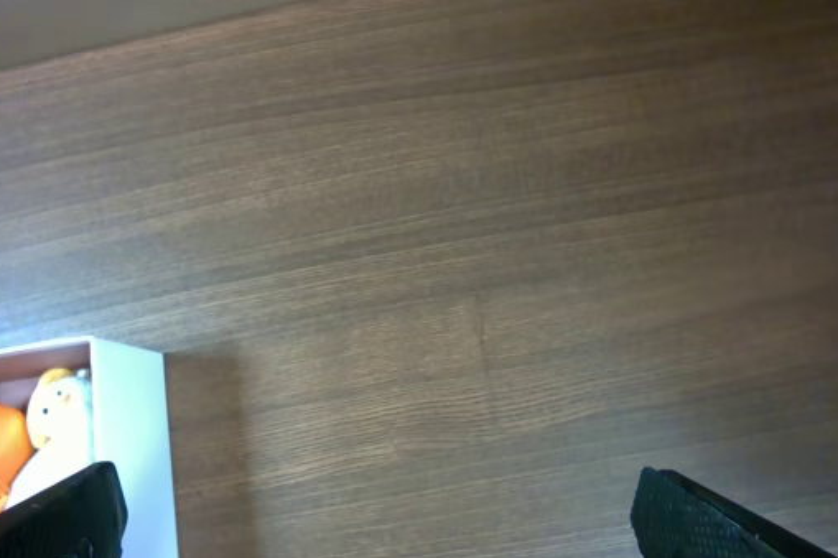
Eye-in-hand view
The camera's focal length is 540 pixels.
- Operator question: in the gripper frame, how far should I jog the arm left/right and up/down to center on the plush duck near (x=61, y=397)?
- Left by 22.1 cm, down by 13.8 cm
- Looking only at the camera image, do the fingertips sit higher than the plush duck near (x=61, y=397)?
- No
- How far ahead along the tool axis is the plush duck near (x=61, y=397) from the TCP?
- 21.9 cm
